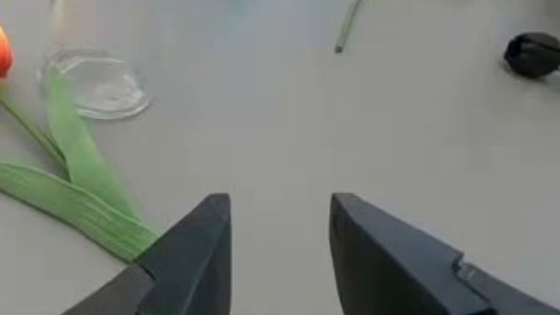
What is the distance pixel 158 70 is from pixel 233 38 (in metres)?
0.067

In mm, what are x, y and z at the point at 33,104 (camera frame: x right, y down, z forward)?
(-114, -24, 237)

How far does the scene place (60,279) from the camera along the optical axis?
18.3cm

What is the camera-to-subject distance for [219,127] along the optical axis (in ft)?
0.895

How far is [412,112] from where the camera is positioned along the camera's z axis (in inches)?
13.64

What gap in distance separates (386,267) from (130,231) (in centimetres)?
14.3

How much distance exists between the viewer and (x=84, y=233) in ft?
0.654

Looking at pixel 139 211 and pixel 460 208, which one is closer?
pixel 139 211

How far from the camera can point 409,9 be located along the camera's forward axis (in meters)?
0.462

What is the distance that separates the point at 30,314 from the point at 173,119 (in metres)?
0.120

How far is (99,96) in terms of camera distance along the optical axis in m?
0.250

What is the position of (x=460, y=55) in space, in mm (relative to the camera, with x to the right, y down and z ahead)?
(141, -81, 432)

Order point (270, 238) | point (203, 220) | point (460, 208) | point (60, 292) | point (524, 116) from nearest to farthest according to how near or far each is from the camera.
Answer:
point (203, 220)
point (60, 292)
point (270, 238)
point (460, 208)
point (524, 116)

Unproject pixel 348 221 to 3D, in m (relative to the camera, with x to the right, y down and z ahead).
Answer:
(0.011, 0.011, 0.094)

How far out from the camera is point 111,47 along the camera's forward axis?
242mm

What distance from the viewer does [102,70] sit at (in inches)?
9.84

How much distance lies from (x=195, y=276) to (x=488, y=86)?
383 mm

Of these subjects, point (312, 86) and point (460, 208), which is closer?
point (460, 208)

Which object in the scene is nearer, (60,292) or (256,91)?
(60,292)

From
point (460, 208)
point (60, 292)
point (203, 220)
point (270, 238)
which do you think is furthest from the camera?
point (460, 208)

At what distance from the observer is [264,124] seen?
0.940 feet

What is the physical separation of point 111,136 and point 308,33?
183mm

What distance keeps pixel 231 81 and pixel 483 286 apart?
247mm
